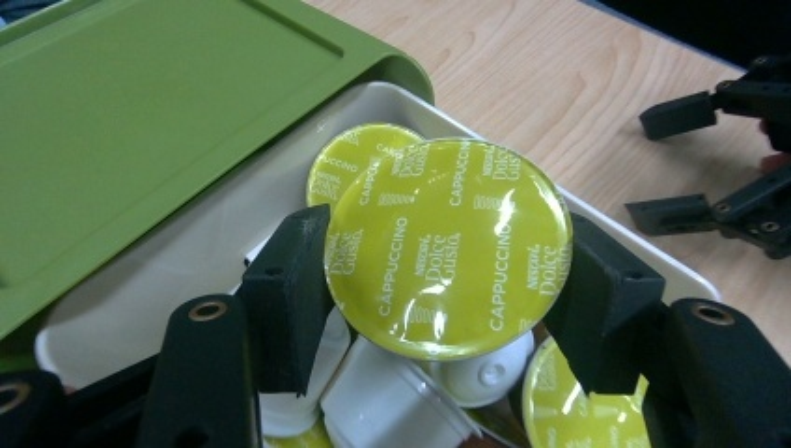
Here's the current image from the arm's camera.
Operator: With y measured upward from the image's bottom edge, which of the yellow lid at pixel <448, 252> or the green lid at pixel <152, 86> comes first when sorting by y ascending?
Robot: the yellow lid
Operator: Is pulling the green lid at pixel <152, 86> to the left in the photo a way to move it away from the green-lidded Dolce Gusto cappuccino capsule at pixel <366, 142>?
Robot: yes
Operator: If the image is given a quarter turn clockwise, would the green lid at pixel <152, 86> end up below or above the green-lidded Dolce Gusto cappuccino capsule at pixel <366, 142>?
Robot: above
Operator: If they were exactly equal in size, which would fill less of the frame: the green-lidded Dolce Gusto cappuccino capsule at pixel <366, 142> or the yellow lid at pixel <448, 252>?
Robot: the green-lidded Dolce Gusto cappuccino capsule
